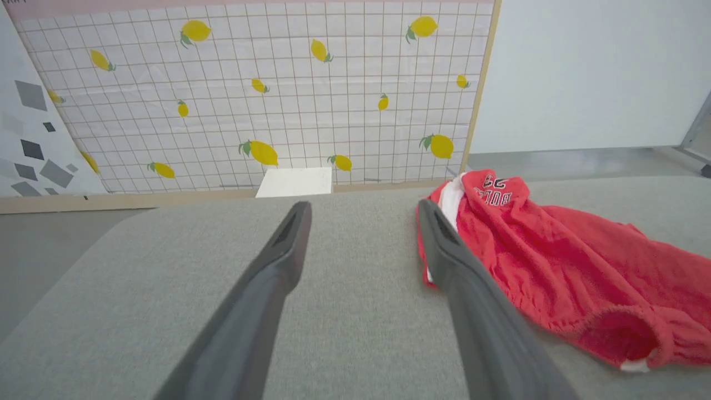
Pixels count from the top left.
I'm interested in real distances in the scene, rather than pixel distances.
The distance separating point column 363, row 154 and point column 642, row 255 is roughly 73 cm.
Ranking point column 642, row 255 and point column 363, row 154 by depth, the farther comes out as point column 363, row 154.
Point column 59, row 103 sits 75 cm from the camera.
The distance between the lens and point column 415, row 181 is 98 cm.
